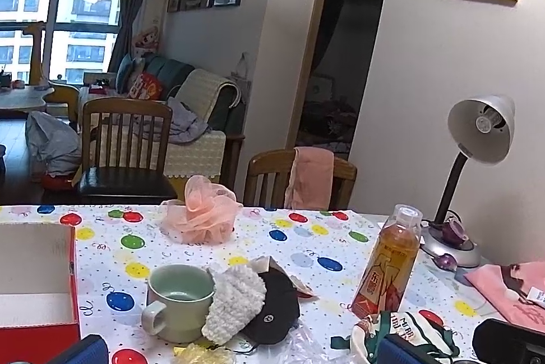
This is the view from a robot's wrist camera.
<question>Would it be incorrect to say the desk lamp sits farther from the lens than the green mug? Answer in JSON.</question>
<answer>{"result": "no"}</answer>
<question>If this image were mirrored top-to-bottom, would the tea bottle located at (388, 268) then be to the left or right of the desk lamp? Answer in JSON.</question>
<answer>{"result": "left"}</answer>
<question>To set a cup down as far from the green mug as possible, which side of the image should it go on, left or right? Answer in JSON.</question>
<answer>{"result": "right"}</answer>
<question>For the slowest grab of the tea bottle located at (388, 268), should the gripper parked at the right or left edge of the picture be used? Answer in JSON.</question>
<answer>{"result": "left"}</answer>
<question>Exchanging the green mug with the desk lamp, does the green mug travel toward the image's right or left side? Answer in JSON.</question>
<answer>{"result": "right"}</answer>
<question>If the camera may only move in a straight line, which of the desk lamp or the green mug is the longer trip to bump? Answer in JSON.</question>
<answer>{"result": "the desk lamp"}</answer>
